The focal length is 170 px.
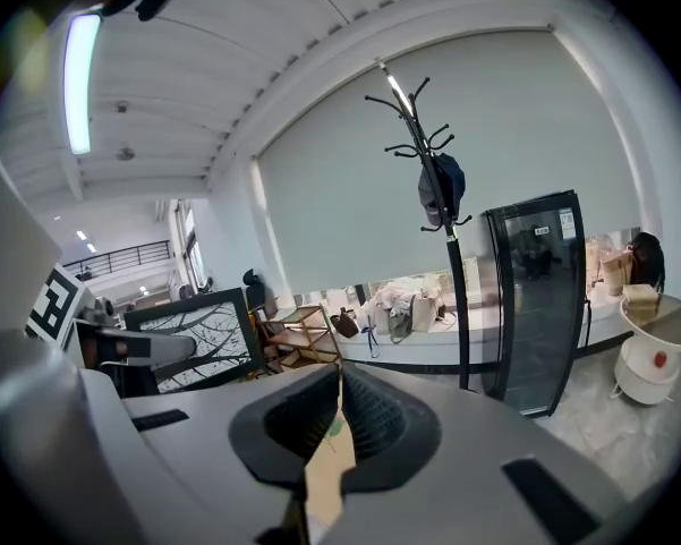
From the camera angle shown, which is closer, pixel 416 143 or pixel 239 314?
pixel 239 314

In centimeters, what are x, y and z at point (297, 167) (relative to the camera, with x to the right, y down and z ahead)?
(-44.0, -108.4, 158.1)

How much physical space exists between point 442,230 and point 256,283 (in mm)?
1924

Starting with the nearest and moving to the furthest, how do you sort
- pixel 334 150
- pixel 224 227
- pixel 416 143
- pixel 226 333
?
pixel 226 333
pixel 416 143
pixel 334 150
pixel 224 227

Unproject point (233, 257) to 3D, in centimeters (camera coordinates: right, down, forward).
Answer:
(-153.0, -21.9, 223.3)

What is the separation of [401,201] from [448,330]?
0.970 m

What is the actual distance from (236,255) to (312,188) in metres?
1.455

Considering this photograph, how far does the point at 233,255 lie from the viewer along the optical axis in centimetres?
221.6

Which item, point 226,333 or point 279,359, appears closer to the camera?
point 226,333

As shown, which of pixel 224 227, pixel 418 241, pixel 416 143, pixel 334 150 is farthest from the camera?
pixel 224 227

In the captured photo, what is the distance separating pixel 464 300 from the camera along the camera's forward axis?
0.654m

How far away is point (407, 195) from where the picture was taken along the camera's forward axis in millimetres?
1156

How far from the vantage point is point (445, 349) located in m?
1.027

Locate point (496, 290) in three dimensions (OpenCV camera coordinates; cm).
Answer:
(63.1, 6.9, 54.7)

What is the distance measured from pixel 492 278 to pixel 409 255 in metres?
0.684

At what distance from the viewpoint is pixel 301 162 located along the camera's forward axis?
1537mm

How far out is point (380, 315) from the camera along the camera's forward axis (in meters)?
1.242

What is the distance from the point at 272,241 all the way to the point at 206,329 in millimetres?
1973

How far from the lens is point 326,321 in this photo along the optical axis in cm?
141.2

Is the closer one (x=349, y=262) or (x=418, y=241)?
(x=418, y=241)

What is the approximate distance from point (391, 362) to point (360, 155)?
170.5cm

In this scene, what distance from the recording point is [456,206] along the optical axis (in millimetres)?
585

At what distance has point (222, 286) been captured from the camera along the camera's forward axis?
2.719 m
